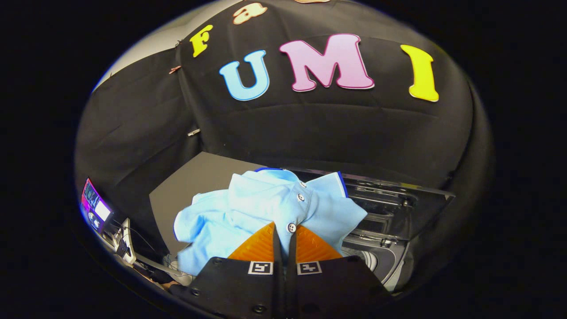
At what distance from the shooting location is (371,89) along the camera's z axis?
46.1cm

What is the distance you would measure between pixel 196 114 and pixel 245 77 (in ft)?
2.317

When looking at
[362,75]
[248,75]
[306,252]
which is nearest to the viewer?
[306,252]

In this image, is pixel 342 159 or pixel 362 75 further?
pixel 342 159

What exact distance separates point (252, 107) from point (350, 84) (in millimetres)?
583

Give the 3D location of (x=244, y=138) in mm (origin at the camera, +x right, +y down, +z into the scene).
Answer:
(-327, -206, 1033)

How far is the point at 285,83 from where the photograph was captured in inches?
24.11

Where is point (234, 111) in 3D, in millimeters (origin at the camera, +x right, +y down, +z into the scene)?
(-370, -399, 881)

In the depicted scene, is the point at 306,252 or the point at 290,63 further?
the point at 290,63

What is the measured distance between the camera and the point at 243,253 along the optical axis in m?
0.080

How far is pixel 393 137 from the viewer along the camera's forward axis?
0.557 m

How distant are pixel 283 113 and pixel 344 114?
333mm

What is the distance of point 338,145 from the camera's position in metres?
0.749

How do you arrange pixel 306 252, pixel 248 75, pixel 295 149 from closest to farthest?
pixel 306 252
pixel 248 75
pixel 295 149

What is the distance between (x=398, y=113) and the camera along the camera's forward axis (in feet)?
1.532

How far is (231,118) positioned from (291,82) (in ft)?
1.801

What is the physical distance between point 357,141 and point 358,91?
29.5cm

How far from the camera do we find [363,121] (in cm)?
58.6

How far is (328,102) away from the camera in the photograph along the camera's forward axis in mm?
603

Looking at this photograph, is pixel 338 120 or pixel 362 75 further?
pixel 338 120

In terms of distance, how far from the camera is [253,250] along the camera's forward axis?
8.5 cm

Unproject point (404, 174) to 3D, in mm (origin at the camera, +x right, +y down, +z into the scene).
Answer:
(704, 87, 640)

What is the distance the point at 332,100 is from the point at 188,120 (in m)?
1.229
